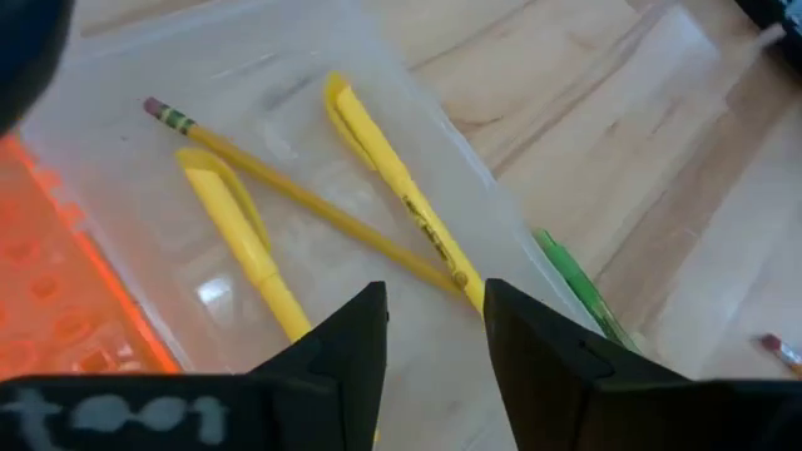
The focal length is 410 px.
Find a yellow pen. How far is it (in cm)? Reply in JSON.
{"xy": [218, 187], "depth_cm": 16.5}
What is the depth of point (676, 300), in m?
0.232
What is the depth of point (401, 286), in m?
0.185
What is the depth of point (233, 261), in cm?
16.7
